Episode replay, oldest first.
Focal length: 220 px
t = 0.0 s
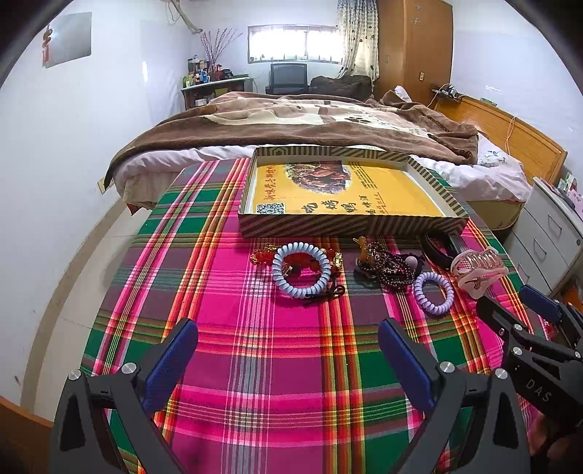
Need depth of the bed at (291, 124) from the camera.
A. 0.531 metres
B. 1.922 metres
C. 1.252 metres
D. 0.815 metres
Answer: D
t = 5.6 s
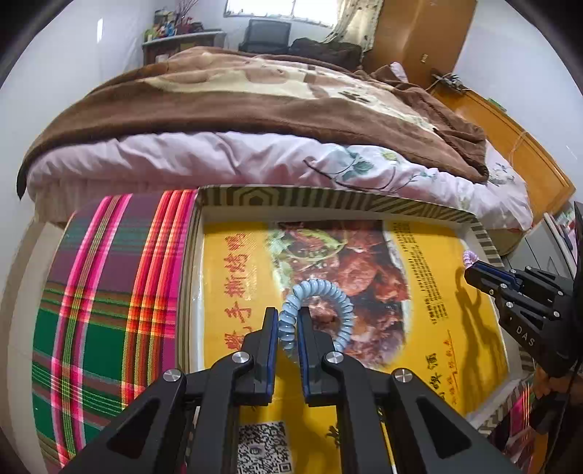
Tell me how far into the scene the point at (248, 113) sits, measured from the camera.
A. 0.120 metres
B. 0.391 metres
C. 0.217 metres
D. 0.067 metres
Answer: B
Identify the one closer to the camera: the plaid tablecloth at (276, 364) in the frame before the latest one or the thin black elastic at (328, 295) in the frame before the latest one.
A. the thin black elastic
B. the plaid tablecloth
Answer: B
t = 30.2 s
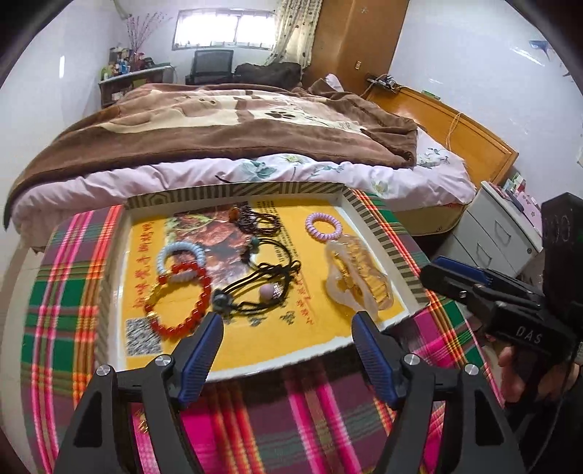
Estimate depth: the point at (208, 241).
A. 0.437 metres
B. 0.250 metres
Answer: B
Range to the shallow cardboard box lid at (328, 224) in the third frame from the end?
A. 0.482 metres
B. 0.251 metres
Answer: B
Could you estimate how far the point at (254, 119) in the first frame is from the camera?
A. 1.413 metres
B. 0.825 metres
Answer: B
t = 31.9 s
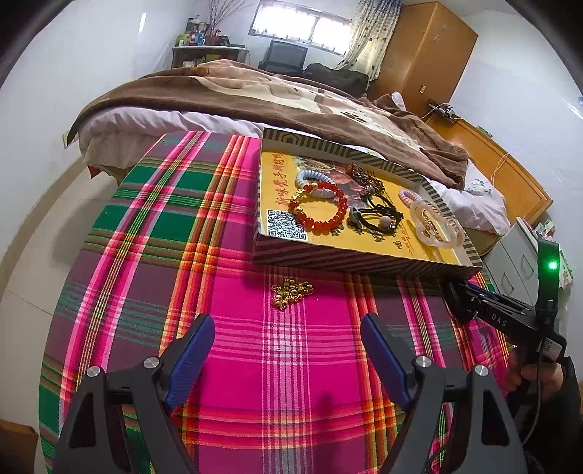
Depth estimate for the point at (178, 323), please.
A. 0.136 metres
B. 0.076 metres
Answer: A
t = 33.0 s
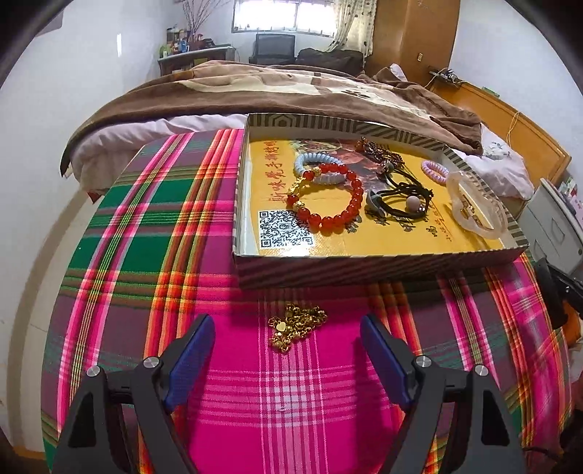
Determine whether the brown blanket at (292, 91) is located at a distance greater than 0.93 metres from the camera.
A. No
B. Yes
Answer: A
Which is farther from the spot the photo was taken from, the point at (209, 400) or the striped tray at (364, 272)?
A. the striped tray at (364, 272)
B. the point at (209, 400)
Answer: A
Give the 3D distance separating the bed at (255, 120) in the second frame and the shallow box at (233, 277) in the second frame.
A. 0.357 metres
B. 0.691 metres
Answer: A
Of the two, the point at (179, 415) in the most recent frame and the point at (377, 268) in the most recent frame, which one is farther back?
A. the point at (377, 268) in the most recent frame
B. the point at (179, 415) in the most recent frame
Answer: A
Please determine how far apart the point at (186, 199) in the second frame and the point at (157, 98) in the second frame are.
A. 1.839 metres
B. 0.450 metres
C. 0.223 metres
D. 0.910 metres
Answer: B
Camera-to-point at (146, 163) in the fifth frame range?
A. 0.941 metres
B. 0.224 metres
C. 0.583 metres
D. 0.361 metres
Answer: B
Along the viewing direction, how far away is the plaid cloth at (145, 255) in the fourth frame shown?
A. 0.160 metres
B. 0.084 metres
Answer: A
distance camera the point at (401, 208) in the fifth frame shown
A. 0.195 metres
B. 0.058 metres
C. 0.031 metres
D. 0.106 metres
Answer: A
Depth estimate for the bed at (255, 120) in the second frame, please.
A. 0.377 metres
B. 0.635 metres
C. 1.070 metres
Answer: A
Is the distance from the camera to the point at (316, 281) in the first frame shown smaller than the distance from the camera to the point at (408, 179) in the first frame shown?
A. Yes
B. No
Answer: A
